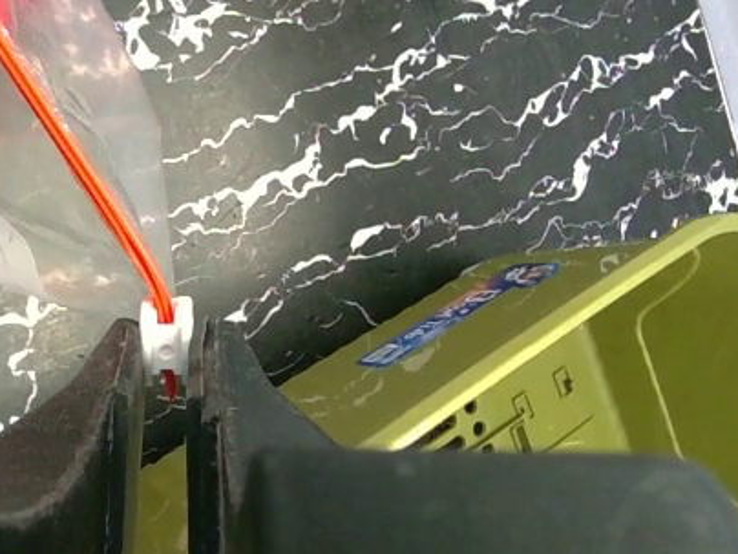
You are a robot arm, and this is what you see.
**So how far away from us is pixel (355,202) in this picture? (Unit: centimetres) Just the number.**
48.4

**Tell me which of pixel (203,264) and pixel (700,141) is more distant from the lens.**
pixel (700,141)

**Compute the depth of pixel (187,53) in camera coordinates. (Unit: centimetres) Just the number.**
41.8

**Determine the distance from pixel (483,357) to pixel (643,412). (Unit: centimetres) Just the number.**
26.6

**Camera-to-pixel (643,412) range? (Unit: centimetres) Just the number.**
55.6

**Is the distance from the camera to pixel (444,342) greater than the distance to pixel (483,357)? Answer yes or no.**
yes

